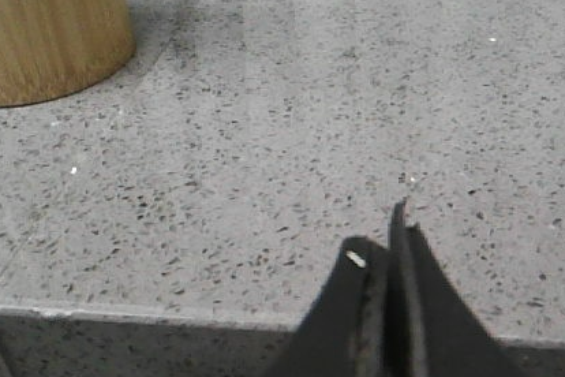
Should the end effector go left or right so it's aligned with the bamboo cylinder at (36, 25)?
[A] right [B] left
B
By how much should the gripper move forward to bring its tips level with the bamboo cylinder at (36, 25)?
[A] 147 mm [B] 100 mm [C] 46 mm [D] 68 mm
A
